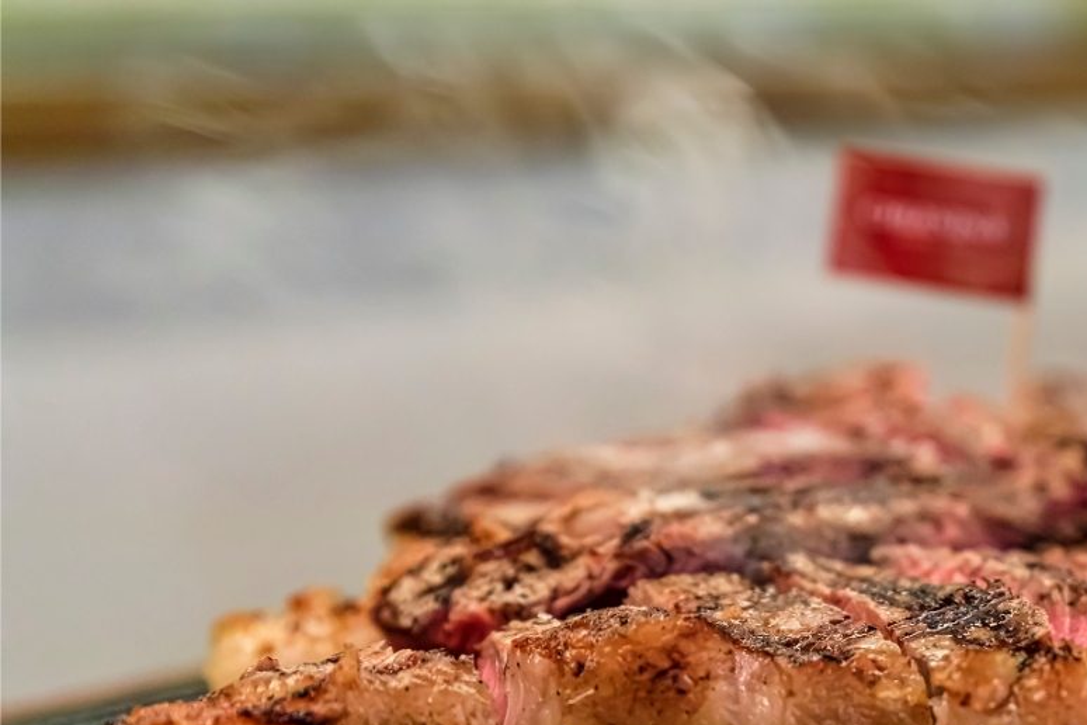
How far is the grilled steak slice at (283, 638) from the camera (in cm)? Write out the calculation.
Edges: (203, 673), (374, 623)
Real size ~ 2.6 cm
Size in pixels = sqrt((374 - 203)**2 + (673 - 623)**2) = 178 px
Focal length ~ 4180 px
Distance = focal length * real size / size in pixels = 4180 * 2.6 / 178 = 61.1 cm
